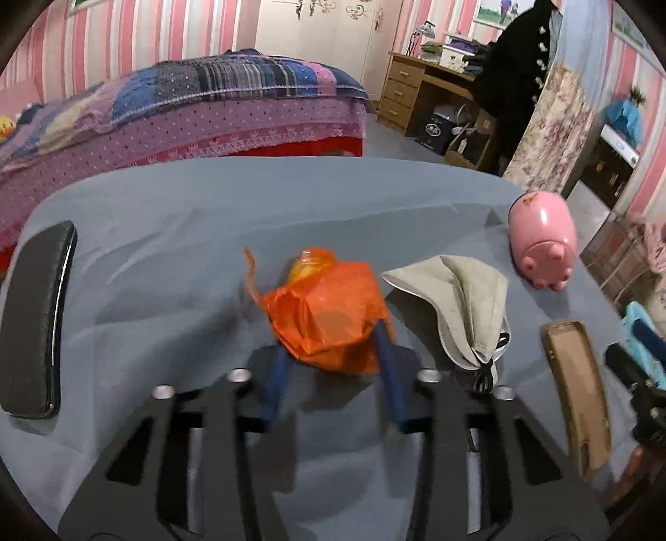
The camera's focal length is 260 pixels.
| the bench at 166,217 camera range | 16 cm |
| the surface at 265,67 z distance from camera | 72 cm |
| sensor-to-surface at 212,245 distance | 15 cm |
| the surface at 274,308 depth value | 12 cm |
